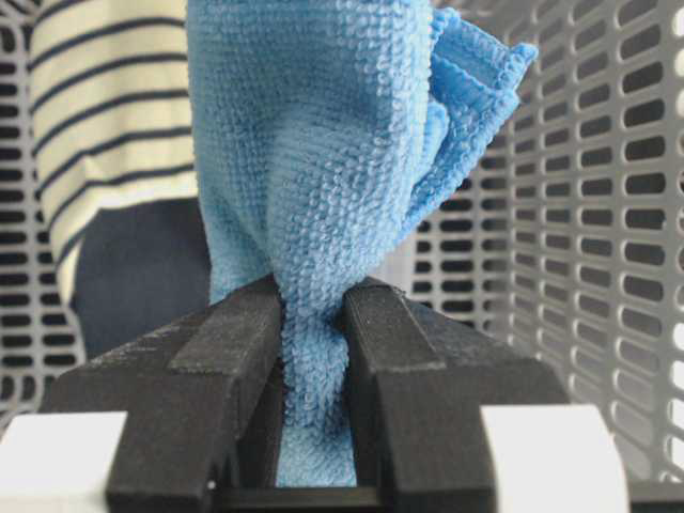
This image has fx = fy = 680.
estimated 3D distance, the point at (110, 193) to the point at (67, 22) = 3 inches.
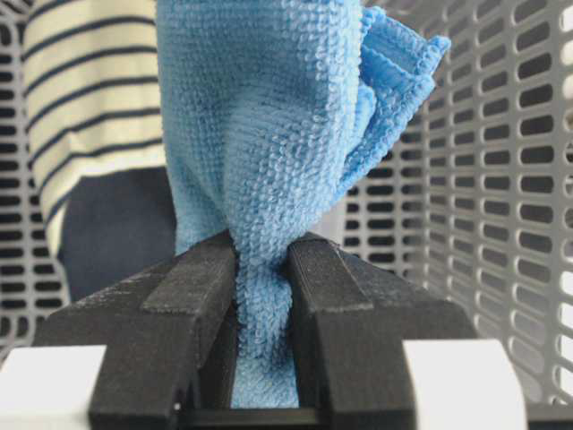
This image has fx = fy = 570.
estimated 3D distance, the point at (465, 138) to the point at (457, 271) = 4 inches.
